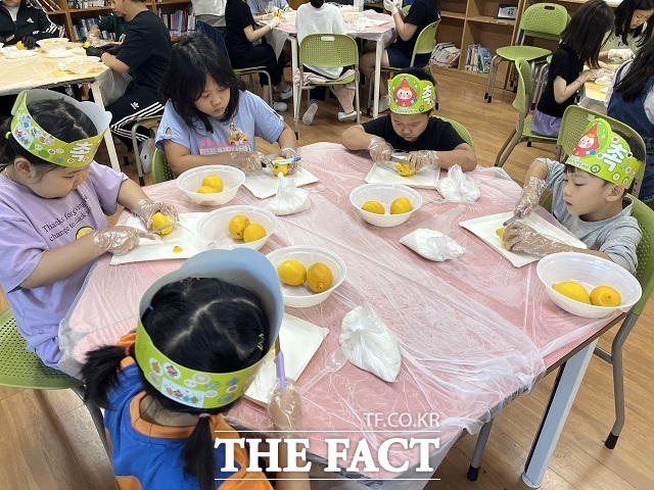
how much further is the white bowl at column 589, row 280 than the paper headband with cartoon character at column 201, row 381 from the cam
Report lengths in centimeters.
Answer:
About 36.2 centimeters further away.
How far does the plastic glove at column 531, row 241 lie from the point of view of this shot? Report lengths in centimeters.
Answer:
The plastic glove at column 531, row 241 sits about 116.5 centimeters away.
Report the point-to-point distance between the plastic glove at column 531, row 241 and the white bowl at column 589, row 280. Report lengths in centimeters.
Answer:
approx 11.7 centimeters
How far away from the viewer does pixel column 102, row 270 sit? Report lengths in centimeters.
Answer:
Somewhere near 112.3 centimeters.
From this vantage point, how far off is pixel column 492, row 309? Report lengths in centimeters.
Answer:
Approximately 104.7 centimeters.
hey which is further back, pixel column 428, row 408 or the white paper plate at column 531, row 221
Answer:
Farther: the white paper plate at column 531, row 221
